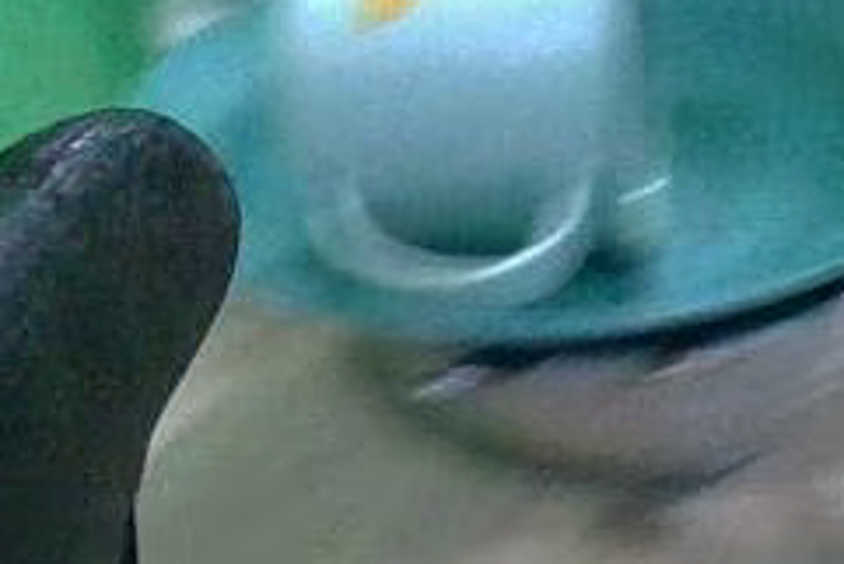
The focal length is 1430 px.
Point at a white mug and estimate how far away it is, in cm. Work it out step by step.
Location: (474, 145)
Edges: (284, 137), (646, 100)
Size in pixels = √((646 - 284)² + (137 - 100)²) = 364 px
Real size ≈ 7.9 cm
Depth = focal length × real size / size in pixels = 1430 × 7.9 / 364 = 31.0 cm
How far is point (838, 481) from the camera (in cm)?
35.7
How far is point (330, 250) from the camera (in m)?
0.295
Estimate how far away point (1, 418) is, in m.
0.068
